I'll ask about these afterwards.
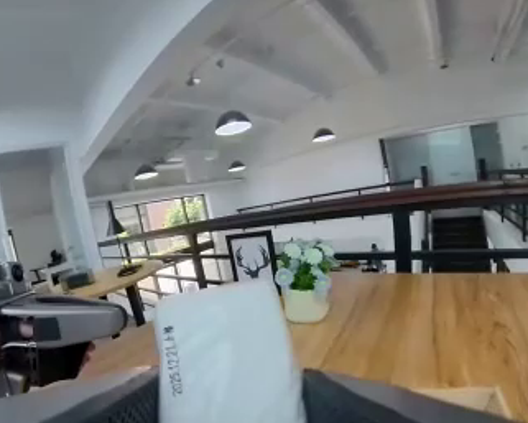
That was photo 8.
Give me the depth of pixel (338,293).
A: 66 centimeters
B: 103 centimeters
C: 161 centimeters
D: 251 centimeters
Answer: A
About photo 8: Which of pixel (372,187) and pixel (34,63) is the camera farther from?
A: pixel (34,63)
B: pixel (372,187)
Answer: B
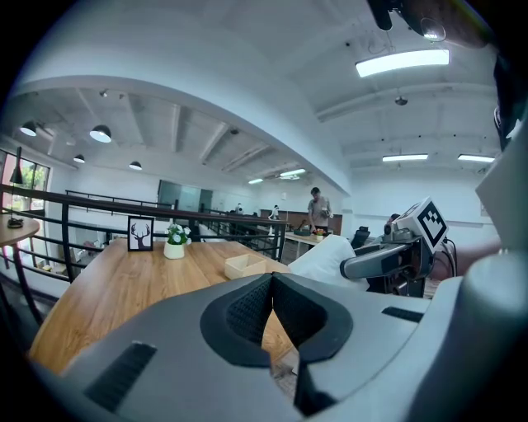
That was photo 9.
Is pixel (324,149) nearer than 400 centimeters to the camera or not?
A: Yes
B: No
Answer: A
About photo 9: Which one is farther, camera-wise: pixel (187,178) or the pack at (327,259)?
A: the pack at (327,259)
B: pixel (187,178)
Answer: B
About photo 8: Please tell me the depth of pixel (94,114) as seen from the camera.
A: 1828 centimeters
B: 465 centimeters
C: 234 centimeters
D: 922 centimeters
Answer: C
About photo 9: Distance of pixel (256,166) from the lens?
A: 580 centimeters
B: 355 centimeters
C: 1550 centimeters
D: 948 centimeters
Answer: A
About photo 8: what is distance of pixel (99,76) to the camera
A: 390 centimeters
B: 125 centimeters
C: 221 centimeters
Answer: C
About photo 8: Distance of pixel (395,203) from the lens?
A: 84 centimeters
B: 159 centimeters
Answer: A
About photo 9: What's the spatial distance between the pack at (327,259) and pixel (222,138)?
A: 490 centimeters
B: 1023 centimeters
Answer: A
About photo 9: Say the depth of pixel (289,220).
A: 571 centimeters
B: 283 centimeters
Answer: A
